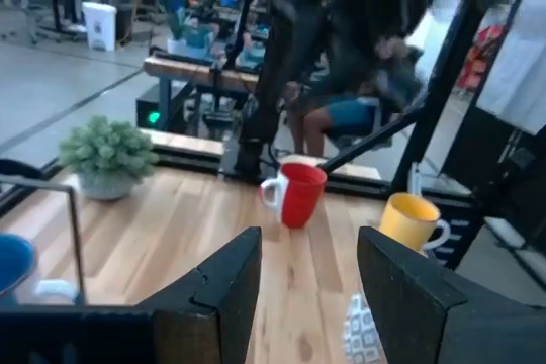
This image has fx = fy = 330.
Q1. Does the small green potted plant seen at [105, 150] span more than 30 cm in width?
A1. No.

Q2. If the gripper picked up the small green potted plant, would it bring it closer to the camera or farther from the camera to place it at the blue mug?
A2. Closer.

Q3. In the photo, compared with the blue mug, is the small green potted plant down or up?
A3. Up.

